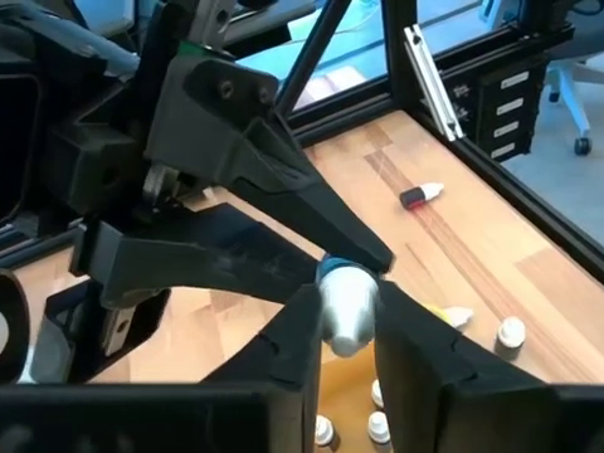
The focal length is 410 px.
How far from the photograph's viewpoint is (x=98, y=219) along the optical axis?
0.129 meters

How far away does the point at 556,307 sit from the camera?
13.39 inches

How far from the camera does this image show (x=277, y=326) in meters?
0.076

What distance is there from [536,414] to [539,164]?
5.837ft

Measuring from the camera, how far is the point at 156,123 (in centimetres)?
11.1

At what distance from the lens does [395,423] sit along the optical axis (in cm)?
8.0

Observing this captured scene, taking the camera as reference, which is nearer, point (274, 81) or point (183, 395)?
point (183, 395)

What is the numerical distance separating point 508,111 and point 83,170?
677 mm

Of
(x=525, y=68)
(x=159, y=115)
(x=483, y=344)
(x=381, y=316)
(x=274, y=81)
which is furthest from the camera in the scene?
(x=525, y=68)

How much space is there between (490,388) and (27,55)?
5.04 inches

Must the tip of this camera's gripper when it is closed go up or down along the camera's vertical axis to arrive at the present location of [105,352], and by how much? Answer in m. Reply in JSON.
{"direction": "down", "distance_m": 0.029}

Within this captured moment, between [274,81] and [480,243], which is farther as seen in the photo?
[480,243]

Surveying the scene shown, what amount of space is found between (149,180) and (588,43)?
1.705 metres

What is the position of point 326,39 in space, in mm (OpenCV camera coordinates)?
(29, -223, 486)

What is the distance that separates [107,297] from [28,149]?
4.9 centimetres

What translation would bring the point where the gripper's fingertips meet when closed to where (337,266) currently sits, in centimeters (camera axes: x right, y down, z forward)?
(-0.3, -0.9, 0.6)

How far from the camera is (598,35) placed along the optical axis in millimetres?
1340

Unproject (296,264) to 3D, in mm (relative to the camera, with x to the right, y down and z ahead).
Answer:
(-2, 13, 134)

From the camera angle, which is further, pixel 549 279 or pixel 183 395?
pixel 549 279

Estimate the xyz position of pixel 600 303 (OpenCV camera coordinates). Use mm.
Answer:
(252, 65, 334)

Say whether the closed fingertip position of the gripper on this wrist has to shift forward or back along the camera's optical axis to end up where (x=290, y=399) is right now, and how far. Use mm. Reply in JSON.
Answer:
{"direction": "back", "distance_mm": 65}

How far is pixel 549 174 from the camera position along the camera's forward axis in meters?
1.505

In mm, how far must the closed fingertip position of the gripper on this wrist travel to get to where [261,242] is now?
46

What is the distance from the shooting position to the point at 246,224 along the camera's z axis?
0.505ft

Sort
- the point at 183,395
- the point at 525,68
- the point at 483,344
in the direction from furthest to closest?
the point at 525,68
the point at 483,344
the point at 183,395

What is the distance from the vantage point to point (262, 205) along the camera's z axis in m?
0.121

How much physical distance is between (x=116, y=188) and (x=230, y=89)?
4.7 cm
